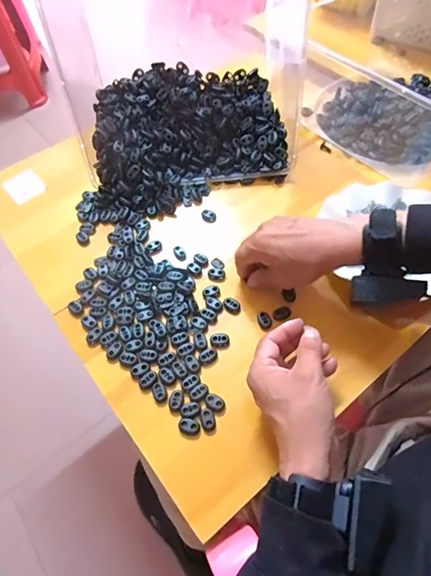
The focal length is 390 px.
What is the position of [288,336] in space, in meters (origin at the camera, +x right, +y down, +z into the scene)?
(0.073, 0.049, 0.387)

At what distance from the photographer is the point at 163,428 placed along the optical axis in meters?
0.39

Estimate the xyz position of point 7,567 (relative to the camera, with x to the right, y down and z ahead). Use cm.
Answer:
(-39.8, 53.4, 73.5)

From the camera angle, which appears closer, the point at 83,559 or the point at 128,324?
the point at 128,324

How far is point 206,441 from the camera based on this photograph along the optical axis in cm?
39.2

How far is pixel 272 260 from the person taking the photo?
0.41m

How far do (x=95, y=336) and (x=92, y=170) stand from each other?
254 mm

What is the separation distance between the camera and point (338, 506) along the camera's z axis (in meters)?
0.30

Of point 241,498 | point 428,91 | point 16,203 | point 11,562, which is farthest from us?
point 11,562

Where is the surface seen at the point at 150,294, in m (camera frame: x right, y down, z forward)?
(-0.080, 0.009, 0.474)

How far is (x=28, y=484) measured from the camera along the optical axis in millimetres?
798

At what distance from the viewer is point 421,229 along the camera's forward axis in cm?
37.4

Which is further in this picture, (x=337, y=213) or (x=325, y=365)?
(x=337, y=213)

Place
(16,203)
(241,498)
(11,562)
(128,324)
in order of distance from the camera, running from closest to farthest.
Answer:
(241,498) → (128,324) → (16,203) → (11,562)

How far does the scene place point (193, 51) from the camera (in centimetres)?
58.6

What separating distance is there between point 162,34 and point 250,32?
0.420 ft

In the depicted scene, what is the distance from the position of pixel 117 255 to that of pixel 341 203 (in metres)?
0.31

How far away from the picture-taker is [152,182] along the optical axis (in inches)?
21.84

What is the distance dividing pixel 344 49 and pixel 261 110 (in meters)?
0.36

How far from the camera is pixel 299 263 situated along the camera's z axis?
40.5 cm

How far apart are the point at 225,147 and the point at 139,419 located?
1.321 feet

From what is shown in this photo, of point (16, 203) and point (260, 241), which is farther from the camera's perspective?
point (16, 203)

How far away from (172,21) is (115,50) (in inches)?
3.66
